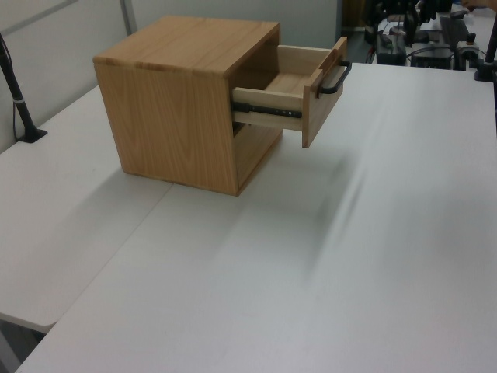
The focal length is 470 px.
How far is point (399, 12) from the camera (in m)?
0.968
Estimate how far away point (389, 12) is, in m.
0.956
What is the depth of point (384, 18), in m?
0.962
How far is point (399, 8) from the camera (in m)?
0.963
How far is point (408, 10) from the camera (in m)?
0.967
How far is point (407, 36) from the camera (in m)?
1.021
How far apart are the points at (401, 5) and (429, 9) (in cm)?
6.7
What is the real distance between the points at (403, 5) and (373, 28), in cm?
7.1
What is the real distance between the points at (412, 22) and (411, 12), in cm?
2.9
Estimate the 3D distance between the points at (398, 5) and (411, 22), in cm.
7.2
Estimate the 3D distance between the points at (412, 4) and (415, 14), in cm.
2.5
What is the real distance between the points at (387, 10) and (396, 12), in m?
0.027
